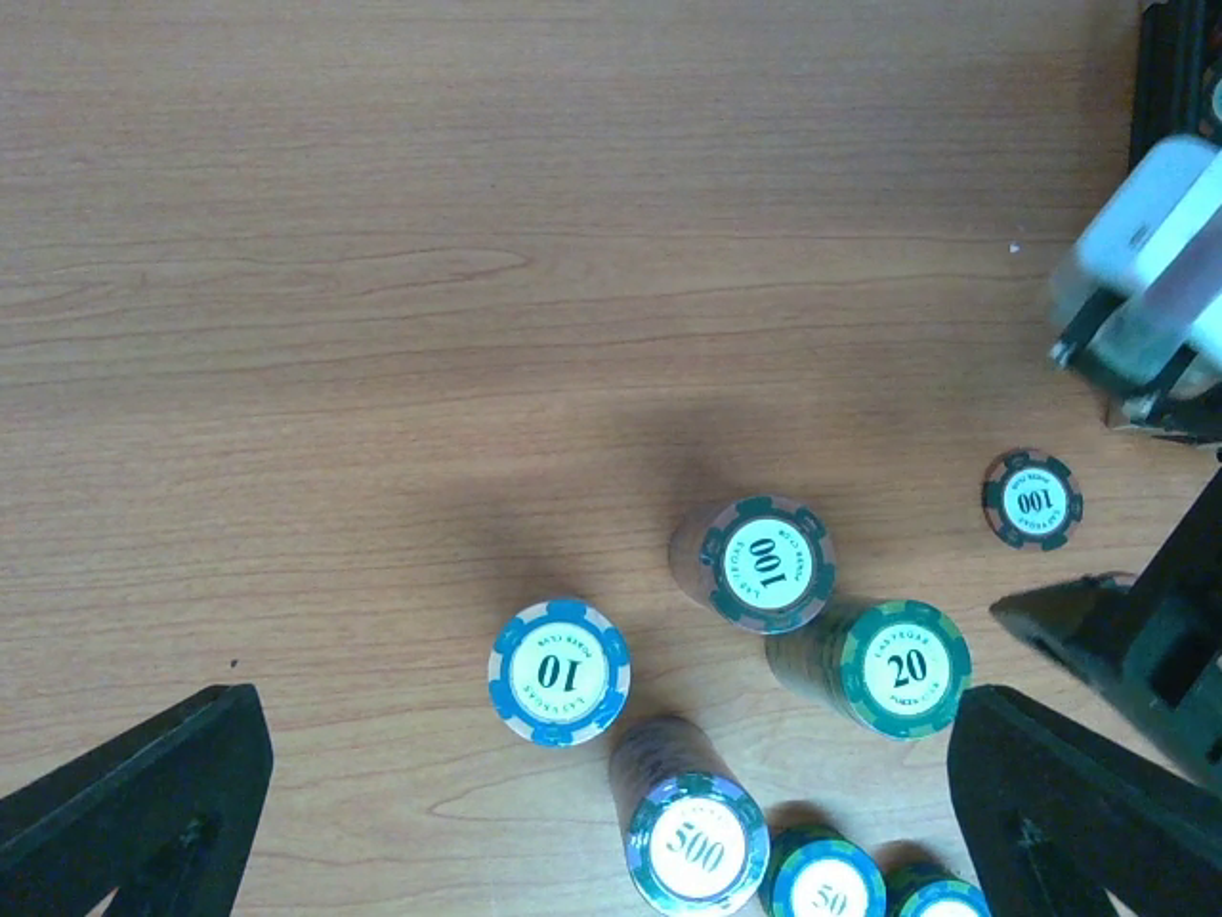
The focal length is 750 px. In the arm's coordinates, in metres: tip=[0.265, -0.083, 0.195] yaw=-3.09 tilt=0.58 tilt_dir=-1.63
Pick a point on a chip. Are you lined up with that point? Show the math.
Chip: pixel (558, 663)
Where the gripper would land: (580, 645)
Offset right in the image: about -0.005 m
Offset up in the image: about -0.006 m
Image right, in the arm's axes = (cos(yaw), sin(yaw)) = (cos(-3.09), sin(-3.09)) = (-0.999, -0.052)
Image up, in the arm's axes = (-sin(yaw), cos(yaw)) = (0.052, -0.999)
Move = offset right * image right + offset up * image up = -0.005 * (-0.999, -0.052) + (-0.006) * (0.052, -0.999) = (0.005, 0.006) m
Target = tip + move = (0.265, -0.083) + (0.005, 0.006) = (0.270, -0.077) m
Distance to move = sqrt(0.005^2 + 0.006^2) = 0.008 m
Lined up (within 0.02 m)? 0.008 < 0.02, so yes
